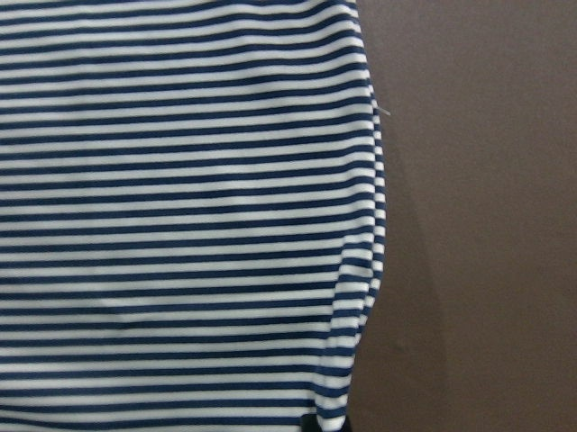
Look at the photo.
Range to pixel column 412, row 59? Estimated at 0.175 m.
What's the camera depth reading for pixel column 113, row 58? Somewhere near 0.184 m.
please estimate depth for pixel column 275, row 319 Approximately 0.160 m.
